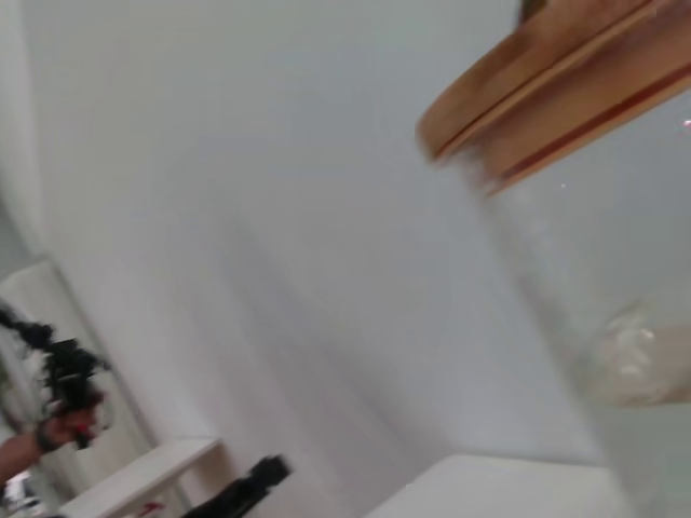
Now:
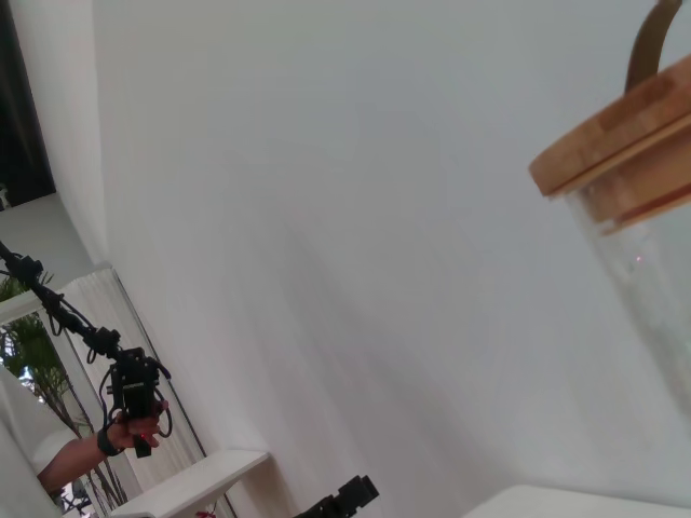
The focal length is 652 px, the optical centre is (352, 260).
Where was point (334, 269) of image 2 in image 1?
[272, 252]
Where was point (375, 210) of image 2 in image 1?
[309, 191]
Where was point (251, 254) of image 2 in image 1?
[189, 240]
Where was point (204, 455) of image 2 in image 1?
[154, 446]
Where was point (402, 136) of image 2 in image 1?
[331, 115]
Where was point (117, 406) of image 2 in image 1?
[52, 399]
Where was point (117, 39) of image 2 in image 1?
[41, 21]
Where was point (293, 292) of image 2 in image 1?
[233, 277]
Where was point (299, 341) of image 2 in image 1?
[242, 326]
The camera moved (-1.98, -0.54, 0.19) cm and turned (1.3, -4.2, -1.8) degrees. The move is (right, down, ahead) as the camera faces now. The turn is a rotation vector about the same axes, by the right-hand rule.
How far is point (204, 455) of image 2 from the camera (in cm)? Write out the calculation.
Match in image 1: (154, 446)
Lens distortion: small
With the camera's turn undone = (154, 446) rotated by (-1.3, 4.2, 1.8) degrees = (198, 453)
Shift in x = 198 - 204 = -6 px, too small to triangulate
Depth by eye ≈ 279.7 cm
